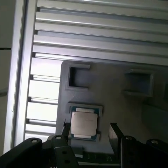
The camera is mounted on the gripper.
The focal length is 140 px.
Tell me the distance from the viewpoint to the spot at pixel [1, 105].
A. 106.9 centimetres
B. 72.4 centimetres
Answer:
A.
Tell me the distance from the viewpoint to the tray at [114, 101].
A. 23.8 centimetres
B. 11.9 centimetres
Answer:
A.
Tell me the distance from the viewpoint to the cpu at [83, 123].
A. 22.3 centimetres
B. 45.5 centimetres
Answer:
A.
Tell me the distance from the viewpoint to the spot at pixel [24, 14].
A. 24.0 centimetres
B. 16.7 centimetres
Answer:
A.
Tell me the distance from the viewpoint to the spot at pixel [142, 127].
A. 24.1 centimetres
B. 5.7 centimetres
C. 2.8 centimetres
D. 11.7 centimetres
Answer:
A.
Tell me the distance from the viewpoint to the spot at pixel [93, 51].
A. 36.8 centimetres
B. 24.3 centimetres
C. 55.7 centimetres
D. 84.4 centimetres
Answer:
B.
